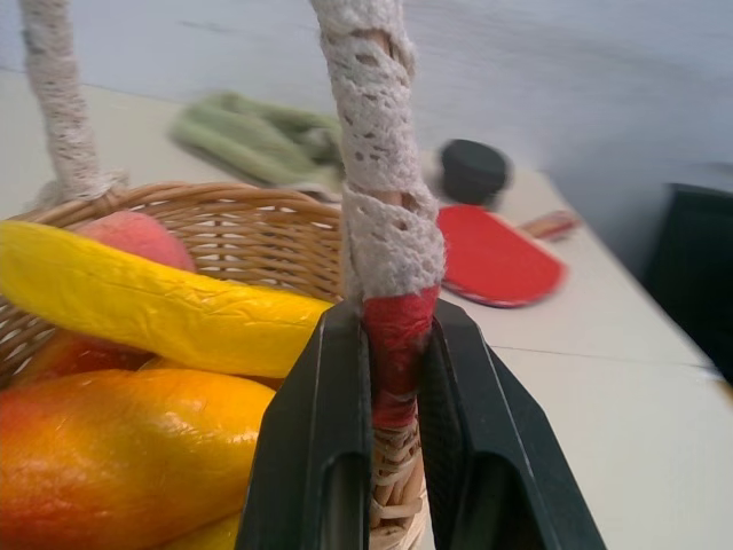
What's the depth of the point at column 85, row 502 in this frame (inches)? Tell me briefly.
The distance between the lens and the point at column 85, row 502 is 5.3in.
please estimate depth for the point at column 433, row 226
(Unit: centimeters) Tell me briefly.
The estimated depth of the point at column 433, row 226 from the camera is 7.7cm.
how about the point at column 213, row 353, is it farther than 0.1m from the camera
yes
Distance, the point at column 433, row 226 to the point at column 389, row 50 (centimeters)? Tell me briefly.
The point at column 433, row 226 and the point at column 389, row 50 are 3.0cm apart.
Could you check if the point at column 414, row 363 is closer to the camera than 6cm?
no
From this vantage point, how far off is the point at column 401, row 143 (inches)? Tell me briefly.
Relative to the camera, the point at column 401, row 143 sits at a depth of 2.9in.
